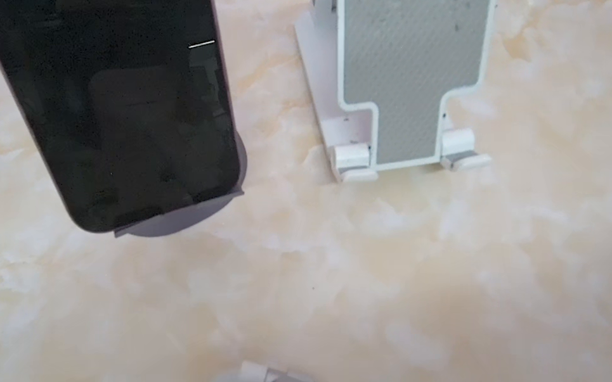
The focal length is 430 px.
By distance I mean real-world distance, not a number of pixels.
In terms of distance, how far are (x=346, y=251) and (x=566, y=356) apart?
96 millimetres

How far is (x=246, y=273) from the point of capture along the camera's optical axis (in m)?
0.191

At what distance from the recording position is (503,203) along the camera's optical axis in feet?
0.732

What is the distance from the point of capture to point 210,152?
0.547 ft

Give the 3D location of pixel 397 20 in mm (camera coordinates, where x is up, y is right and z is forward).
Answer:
(63, 35, 190)

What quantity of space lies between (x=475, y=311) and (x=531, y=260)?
0.038 metres

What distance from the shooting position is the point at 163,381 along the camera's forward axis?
16.2cm

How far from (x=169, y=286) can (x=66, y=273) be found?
0.050 m

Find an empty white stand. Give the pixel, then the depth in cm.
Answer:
(419, 12), 19.1 cm

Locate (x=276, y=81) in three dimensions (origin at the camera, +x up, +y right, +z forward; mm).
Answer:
(58, -19, 257)

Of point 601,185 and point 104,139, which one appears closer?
point 104,139

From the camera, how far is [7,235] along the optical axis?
19.0 cm

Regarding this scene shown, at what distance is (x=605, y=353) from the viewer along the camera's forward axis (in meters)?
0.186

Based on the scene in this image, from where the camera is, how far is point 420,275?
7.80 inches

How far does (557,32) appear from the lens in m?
0.293

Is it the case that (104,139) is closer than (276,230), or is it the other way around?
(104,139)

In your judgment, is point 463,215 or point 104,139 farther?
point 463,215

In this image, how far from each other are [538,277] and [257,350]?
12.9cm
